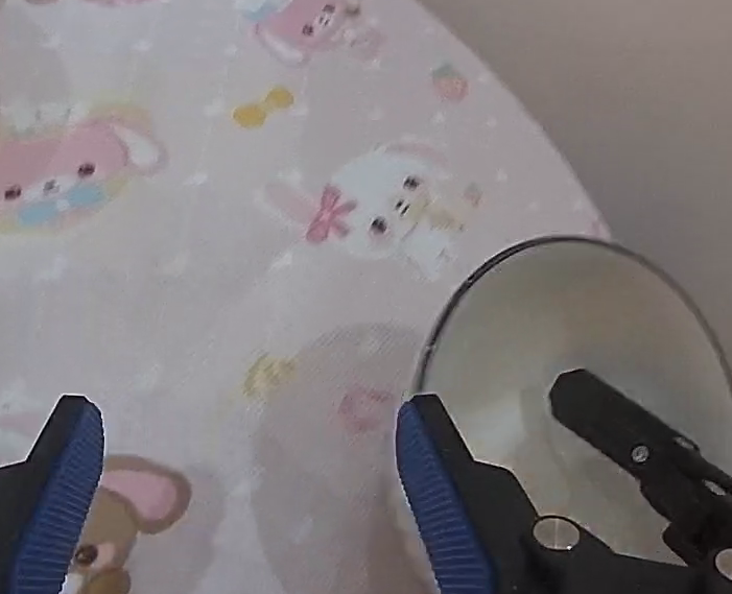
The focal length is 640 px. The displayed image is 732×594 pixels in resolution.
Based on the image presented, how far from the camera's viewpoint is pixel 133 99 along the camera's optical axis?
223 mm

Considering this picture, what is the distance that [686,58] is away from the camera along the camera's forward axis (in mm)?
415

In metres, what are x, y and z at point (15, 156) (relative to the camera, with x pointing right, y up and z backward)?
(-0.116, 0.046, -0.187)

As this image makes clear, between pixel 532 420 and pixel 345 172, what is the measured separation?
12.3 centimetres

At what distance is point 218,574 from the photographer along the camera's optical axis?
0.525ft

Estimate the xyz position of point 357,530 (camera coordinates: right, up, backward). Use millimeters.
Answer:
(-1, -71, -187)

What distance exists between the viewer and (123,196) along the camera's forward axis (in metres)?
0.201

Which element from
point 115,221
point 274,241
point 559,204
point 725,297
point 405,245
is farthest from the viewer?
point 725,297

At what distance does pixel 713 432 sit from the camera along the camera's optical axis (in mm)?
197

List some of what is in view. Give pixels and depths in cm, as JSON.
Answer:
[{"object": "tablecloth", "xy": [147, 186], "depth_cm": 20.8}, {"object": "white bowl", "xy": [574, 354], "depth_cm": 20.8}]

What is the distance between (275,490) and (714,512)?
12.1 cm

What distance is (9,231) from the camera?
0.574 ft

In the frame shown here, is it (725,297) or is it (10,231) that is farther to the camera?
(725,297)

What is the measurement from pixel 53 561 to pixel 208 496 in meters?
0.092

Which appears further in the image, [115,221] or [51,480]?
[115,221]

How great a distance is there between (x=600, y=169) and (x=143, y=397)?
44.1 cm

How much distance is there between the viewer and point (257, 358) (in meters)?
0.198

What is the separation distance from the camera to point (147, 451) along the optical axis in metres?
0.167
